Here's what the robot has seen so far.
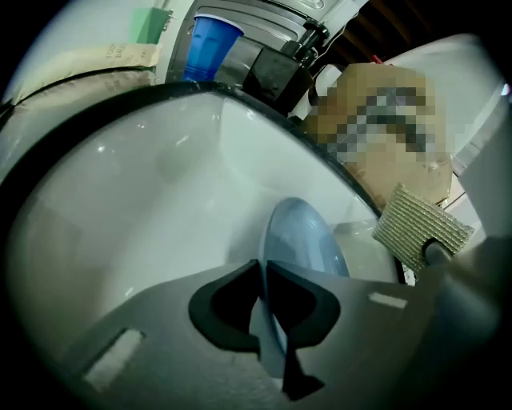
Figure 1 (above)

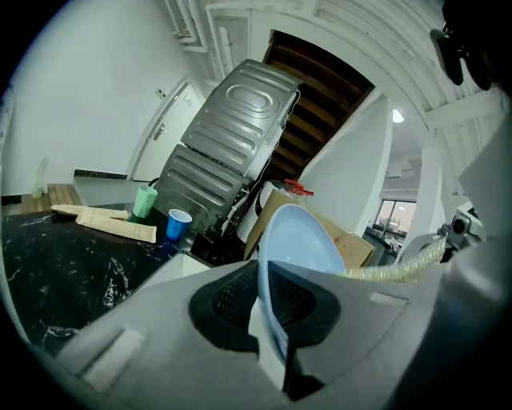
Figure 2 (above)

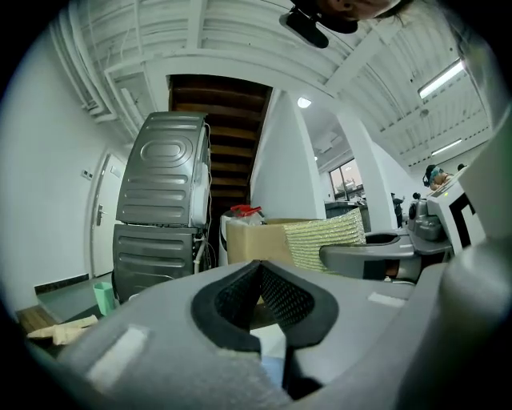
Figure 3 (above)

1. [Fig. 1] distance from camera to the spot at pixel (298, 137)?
156 mm
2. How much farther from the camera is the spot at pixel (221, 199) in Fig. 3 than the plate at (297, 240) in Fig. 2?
2199 mm
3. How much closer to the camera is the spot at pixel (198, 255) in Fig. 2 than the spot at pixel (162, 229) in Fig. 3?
205 mm
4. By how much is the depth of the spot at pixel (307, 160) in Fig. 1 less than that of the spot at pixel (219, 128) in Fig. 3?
1312 mm
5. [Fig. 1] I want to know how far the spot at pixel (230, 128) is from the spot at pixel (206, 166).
68 mm
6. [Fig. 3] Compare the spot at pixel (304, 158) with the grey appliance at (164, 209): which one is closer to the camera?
the grey appliance at (164, 209)
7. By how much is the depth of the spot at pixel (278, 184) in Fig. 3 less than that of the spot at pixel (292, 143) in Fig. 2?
355 mm
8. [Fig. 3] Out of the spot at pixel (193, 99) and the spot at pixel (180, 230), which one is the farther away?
the spot at pixel (193, 99)
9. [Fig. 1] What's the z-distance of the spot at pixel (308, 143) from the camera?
159 mm
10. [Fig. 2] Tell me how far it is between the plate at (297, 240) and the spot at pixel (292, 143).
1924 mm
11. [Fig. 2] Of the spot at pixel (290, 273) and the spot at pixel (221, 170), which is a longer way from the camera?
the spot at pixel (221, 170)
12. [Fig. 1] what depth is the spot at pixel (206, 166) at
171 mm
